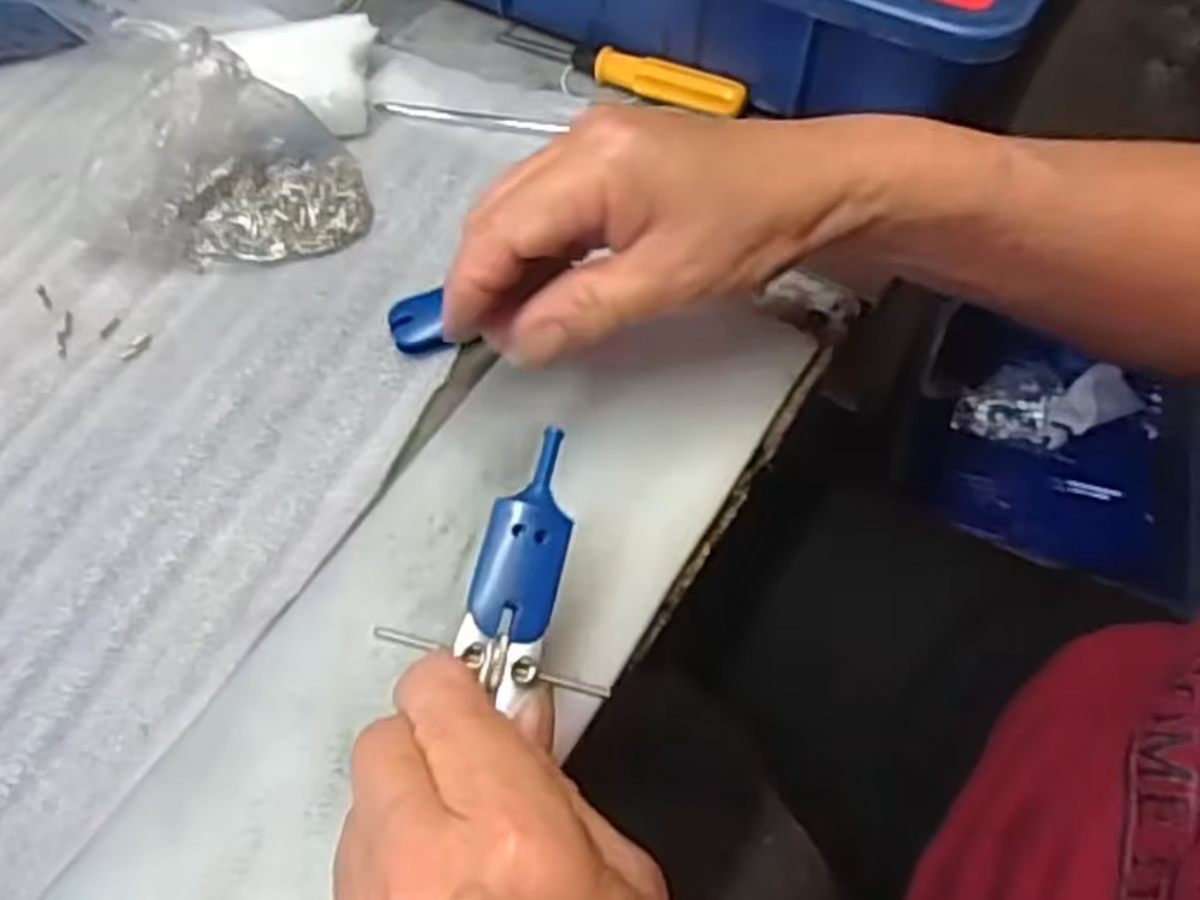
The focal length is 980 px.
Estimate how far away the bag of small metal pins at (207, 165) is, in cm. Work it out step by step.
Edges: (78, 200), (372, 200)
Real size across the line of sight ~ 11.1 cm
Size in pixels = 372 - 78 = 294 px
Depth = focal length * real size / size in pixels = 980 * 11.1 / 294 = 37.0 cm
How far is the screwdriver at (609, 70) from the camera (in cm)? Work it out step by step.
Edges: (502, 41), (750, 97)
Real size across the line of sight ~ 11.4 cm
Size in pixels = sqrt((750 - 502)**2 + (97 - 41)**2) = 254 px
Depth = focal length * real size / size in pixels = 980 * 11.4 / 254 = 44.0 cm
